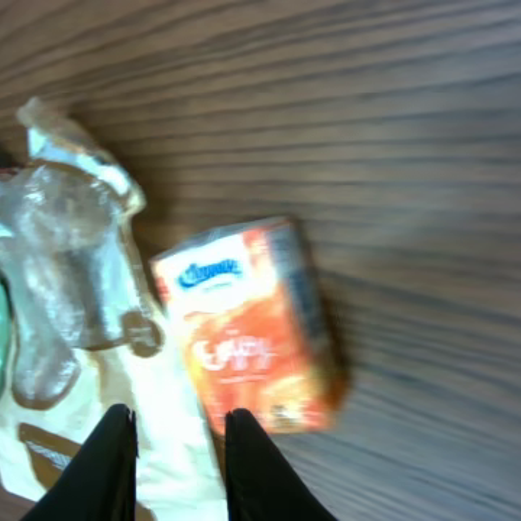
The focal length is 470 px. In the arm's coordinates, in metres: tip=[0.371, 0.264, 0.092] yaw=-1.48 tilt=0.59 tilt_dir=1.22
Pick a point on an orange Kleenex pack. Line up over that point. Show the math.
Orange Kleenex pack: at (236, 287)
Where the gripper would land: (317, 318)
Offset right in the picture: about -0.027 m
Offset up in the picture: about 0.011 m
Picture right, in the arm's axes = (cos(yaw), sin(yaw)) = (cos(-1.48), sin(-1.48)) = (0.091, -0.996)
Picture up, in the arm's axes = (-sin(yaw), cos(yaw)) = (0.996, 0.091)
Move = offset right * picture right + offset up * picture up = -0.027 * (0.091, -0.996) + 0.011 * (0.996, 0.091) = (0.008, 0.028) m
New position = tip + move = (0.371, 0.264) + (0.008, 0.028) = (0.379, 0.292) m
Distance to move = sqrt(0.008^2 + 0.028^2) = 0.029 m
Lined up before moving (within 0.02 m)? 0.029 >= 0.02, so no
